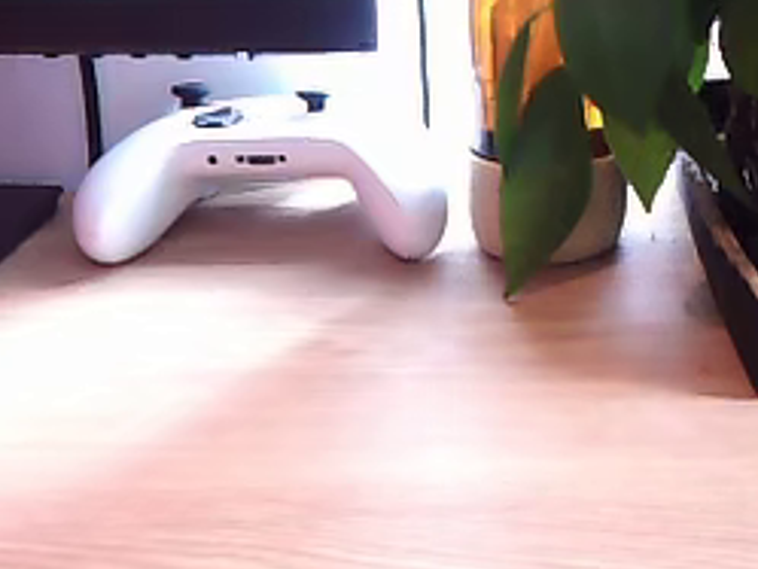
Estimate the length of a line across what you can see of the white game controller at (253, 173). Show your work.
Real span ≈ 14.6 cm
Edges: (86, 175), (430, 172)
Span in the image = √((430 − 86)² + (175 − 172)²) = 344 px
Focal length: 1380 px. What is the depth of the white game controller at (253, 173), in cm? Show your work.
Depth = focal length × real span / span in the image = 1380 × 14.6 / 344 = 58.6 cm
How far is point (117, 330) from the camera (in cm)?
52.4
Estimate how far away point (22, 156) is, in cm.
65.2
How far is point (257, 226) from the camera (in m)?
0.604
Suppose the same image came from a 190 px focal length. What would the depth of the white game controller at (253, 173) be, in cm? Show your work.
Depth = focal length × real span / span in the image = 190 × 14.6 / 344 = 8.1 cm
